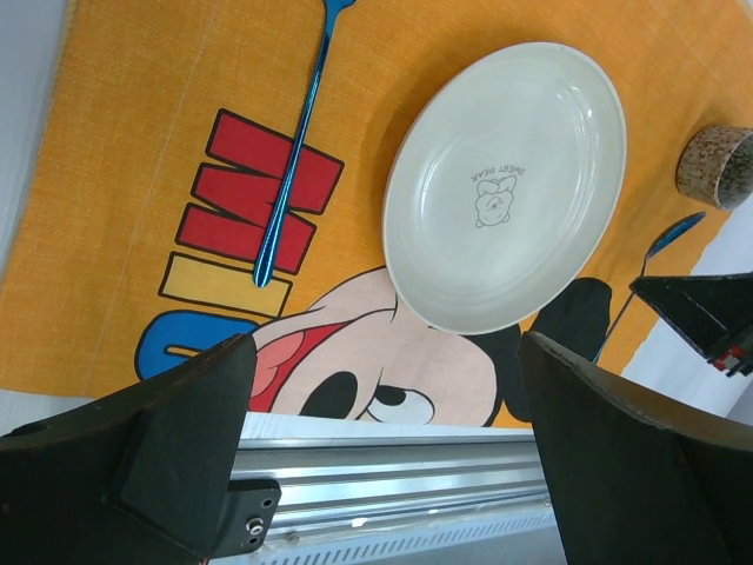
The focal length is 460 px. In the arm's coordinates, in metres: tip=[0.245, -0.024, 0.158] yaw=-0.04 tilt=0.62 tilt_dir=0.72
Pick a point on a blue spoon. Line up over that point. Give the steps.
Blue spoon: at (280, 200)
Going straight down, the gripper lands at: (273, 220)
Gap right in the image ≈ 0.006 m
Gap up in the image ≈ 0.011 m
Image right, in the arm's axes = (cos(yaw), sin(yaw)) = (cos(-0.04), sin(-0.04)) = (0.999, -0.040)
Image up, in the arm's axes = (-sin(yaw), cos(yaw)) = (0.040, 0.999)
Move = gap right × image right + gap up × image up = 0.006 × (0.999, -0.040) + 0.011 × (0.040, 0.999) = (0.006, 0.011) m
Target = tip + move = (0.245, -0.024) + (0.006, 0.011) = (0.251, -0.013) m
Length of the move = √(0.006² + 0.011²) = 0.013 m
Already lined up (within 0.02 m)? 0.013 < 0.02, so yes
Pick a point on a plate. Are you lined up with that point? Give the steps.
Plate: at (506, 177)
Going straight down, the gripper lands at: (273, 220)
Gap right in the image ≈ 0.164 m
Gap up in the image ≈ 0.008 m
Image right, in the arm's axes = (cos(yaw), sin(yaw)) = (cos(-0.04), sin(-0.04)) = (0.999, -0.040)
Image up, in the arm's axes = (-sin(yaw), cos(yaw)) = (0.040, 0.999)
Move = gap right × image right + gap up × image up = 0.164 × (0.999, -0.040) + 0.008 × (0.040, 0.999) = (0.164, 0.001) m
Target = tip + move = (0.245, -0.024) + (0.164, 0.001) = (0.409, -0.023) m
Length of the move = √(0.164² + 0.001²) = 0.164 m
Lined up (within 0.02 m)? 0.164 ≥ 0.02, so no
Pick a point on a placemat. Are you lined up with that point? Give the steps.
Placemat: at (179, 94)
Going straight down, the gripper lands at: (273, 220)
Gap right in the image ≈ -0.038 m
Gap up in the image ≈ 0.070 m
Image right, in the arm's axes = (cos(yaw), sin(yaw)) = (cos(-0.04), sin(-0.04)) = (0.999, -0.040)
Image up, in the arm's axes = (-sin(yaw), cos(yaw)) = (0.040, 0.999)
Move = gap right × image right + gap up × image up = -0.038 × (0.999, -0.040) + 0.070 × (0.040, 0.999) = (-0.035, 0.071) m
Target = tip + move = (0.245, -0.024) + (-0.035, 0.071) = (0.210, 0.047) m
Length of the move = √((-0.035)² + 0.071²) = 0.079 m
Lined up (within 0.02 m)? 0.079 ≥ 0.02, so no
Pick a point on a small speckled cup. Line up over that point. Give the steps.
Small speckled cup: at (714, 170)
Going straight down, the gripper lands at: (273, 220)
Gap right in the image ≈ 0.361 m
Gap up in the image ≈ -0.003 m
Image right, in the arm's axes = (cos(yaw), sin(yaw)) = (cos(-0.04), sin(-0.04)) = (0.999, -0.040)
Image up, in the arm's axes = (-sin(yaw), cos(yaw)) = (0.040, 0.999)
Move = gap right × image right + gap up × image up = 0.361 × (0.999, -0.040) + (-0.003) × (0.040, 0.999) = (0.361, -0.017) m
Target = tip + move = (0.245, -0.024) + (0.361, -0.017) = (0.606, -0.041) m
Length of the move = √(0.361² + (-0.017)²) = 0.361 m
Already lined up (within 0.02 m)? 0.361 ≥ 0.02, so no
